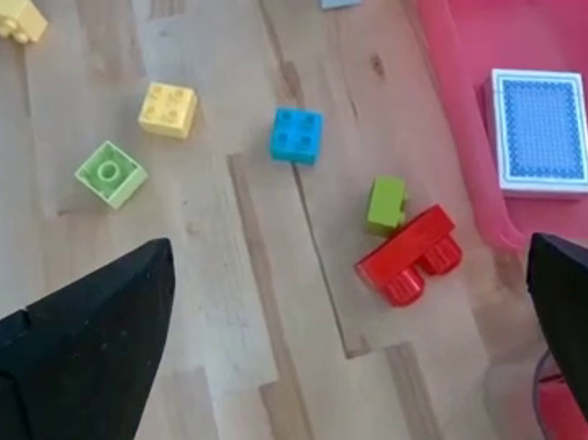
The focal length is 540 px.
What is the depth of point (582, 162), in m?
0.360
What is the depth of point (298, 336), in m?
0.341
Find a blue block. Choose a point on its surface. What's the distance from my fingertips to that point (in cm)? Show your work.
Where the fingertips would meet: pixel (365, 266), depth ≈ 10.9 cm
Blue block: pixel (295, 138), depth ≈ 36.4 cm
Ahead = object depth - fingertip depth = 36.4 - 10.9 = 25.5 cm
Right of the fingertips ≈ -2.3 cm
Down from the fingertips ≈ -4.4 cm
Distance = sqrt(ahead^2 + right^2 + down^2) = sqrt(25.5^2 + (-2.3)^2 + (-4.4)^2) = 26.0 cm
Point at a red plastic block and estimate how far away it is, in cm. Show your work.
Position in the image: (423, 247)
Edges: (377, 288), (452, 229)
Size in pixels = sqrt((452 - 377)^2 + (288 - 229)^2) = 95 px
True size ≈ 6.0 cm
Distance from the camera = focal length * true size / size in pixels = 540 * 6.0 / 95 = 34.1 cm
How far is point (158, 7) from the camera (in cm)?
42.1
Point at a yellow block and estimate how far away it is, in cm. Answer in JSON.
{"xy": [12, 13], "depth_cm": 38.2}
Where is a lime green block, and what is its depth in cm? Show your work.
Position in the image: (110, 172)
Edges: (90, 157), (132, 191)
Size in pixels = sqrt((132 - 90)^2 + (191 - 157)^2) = 54 px
True size ≈ 3.7 cm
Distance from the camera = focal length * true size / size in pixels = 540 * 3.7 / 54 = 37.0 cm
